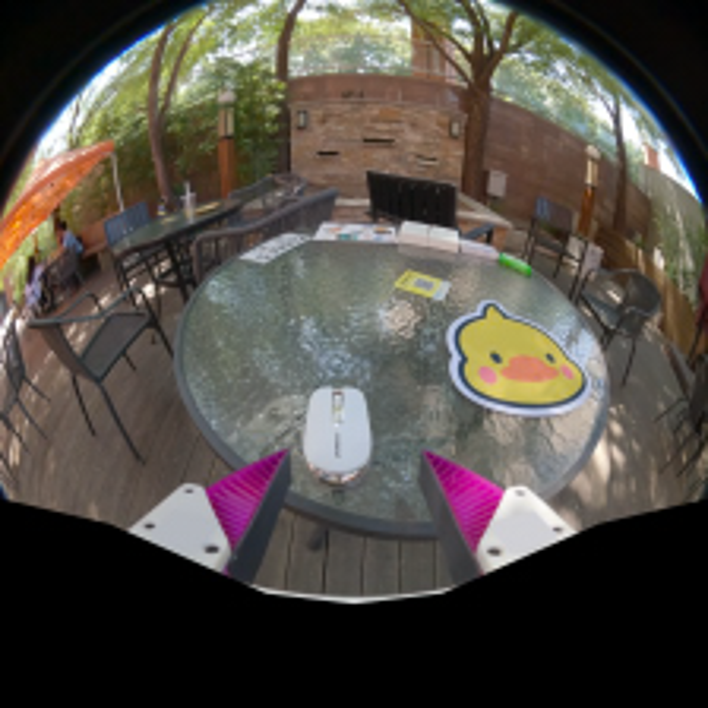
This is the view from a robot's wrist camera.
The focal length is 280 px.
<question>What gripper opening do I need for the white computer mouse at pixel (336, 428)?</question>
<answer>Just about 5.8 cm.</answer>
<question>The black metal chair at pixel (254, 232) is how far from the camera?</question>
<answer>Maybe 83.1 cm.</answer>
